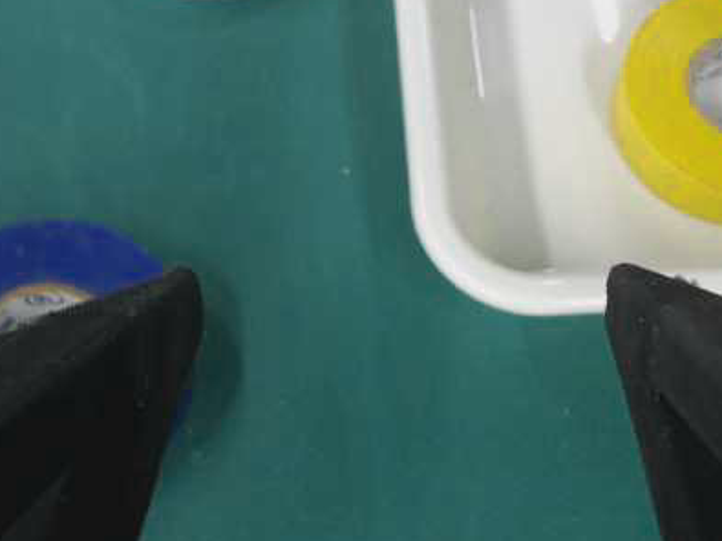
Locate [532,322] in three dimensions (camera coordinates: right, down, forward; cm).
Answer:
(4.9, 1.5, 33.6)

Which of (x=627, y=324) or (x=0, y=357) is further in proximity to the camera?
(x=627, y=324)

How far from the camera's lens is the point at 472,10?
0.381 m

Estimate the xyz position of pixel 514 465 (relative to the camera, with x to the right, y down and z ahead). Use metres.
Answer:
(0.041, 0.052, 0.318)

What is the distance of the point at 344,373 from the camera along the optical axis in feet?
1.075

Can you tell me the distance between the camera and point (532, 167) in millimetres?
357

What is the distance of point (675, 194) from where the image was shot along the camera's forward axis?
347 millimetres

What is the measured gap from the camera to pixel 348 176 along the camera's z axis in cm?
35.5

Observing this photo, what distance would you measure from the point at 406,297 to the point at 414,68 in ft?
0.212

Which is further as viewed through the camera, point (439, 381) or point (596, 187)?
point (596, 187)

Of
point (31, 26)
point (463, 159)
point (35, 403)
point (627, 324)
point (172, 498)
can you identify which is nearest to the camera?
point (35, 403)

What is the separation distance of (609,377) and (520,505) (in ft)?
0.149

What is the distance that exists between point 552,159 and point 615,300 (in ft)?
0.715

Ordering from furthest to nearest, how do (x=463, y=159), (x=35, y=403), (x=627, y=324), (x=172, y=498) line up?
(x=463, y=159) > (x=172, y=498) > (x=627, y=324) > (x=35, y=403)

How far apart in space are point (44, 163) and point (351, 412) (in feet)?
0.389

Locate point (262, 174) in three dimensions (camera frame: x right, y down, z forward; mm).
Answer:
(-29, -29, 354)

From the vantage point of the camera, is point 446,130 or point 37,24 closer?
point 446,130

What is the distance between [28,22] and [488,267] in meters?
0.174

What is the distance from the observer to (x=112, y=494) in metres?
0.129

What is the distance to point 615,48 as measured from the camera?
377 mm

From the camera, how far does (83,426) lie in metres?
0.117

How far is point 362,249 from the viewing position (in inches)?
13.56

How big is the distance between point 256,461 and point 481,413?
0.204 ft
